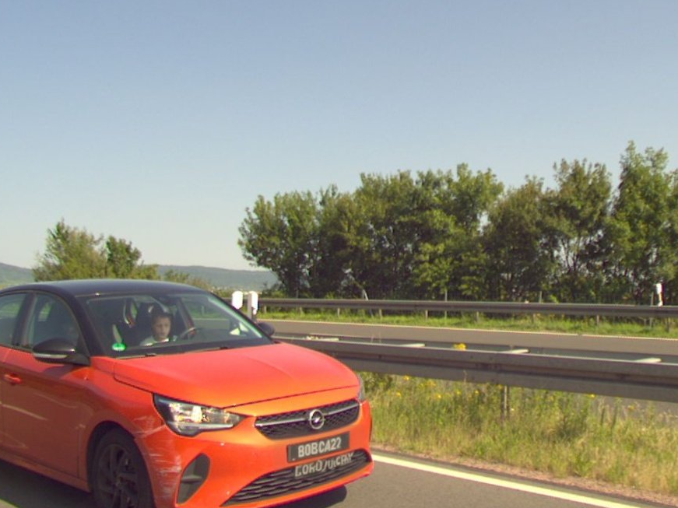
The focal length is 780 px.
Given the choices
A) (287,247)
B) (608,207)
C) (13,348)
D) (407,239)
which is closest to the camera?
(13,348)

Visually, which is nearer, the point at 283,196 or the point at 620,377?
the point at 620,377

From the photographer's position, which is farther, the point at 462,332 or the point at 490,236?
the point at 490,236

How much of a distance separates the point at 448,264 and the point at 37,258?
33.4 m

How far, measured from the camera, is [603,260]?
28925 mm

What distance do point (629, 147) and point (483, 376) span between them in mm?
21648

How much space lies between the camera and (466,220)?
29.6 meters

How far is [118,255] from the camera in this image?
157 feet

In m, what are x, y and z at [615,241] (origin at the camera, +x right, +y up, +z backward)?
(9.10, 0.40, -25.16)

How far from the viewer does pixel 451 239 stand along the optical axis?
103ft

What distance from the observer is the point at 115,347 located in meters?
6.30

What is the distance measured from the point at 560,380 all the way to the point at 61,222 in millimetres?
46512

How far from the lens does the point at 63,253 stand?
51.5 meters

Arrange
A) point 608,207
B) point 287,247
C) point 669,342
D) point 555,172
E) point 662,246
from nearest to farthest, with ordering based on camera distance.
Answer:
point 669,342 < point 662,246 < point 608,207 < point 555,172 < point 287,247

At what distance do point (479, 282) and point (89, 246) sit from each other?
31942mm

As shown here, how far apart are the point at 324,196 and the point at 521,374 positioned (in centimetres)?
2841

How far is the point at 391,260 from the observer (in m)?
30.2

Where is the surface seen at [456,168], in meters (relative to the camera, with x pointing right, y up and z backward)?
(4.61, 3.24, -30.06)

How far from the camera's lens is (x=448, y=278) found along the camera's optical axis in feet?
93.3

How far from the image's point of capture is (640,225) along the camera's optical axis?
24467 mm

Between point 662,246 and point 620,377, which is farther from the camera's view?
point 662,246

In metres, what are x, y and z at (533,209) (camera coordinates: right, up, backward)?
(6.89, 1.54, -27.14)

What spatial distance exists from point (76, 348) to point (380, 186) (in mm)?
26000
